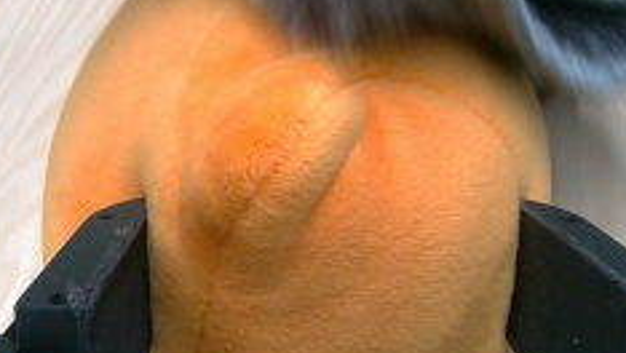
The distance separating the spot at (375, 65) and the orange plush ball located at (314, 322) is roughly 4 cm.
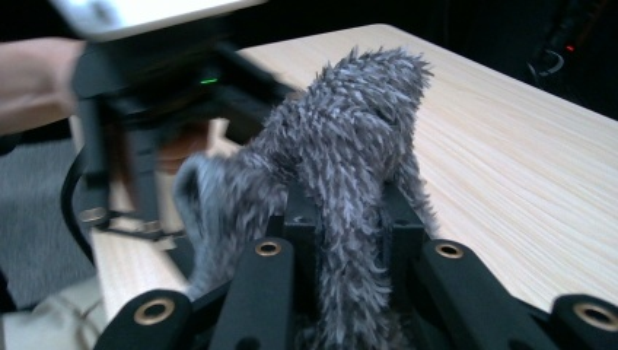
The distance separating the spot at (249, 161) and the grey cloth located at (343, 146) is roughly 3 cm.
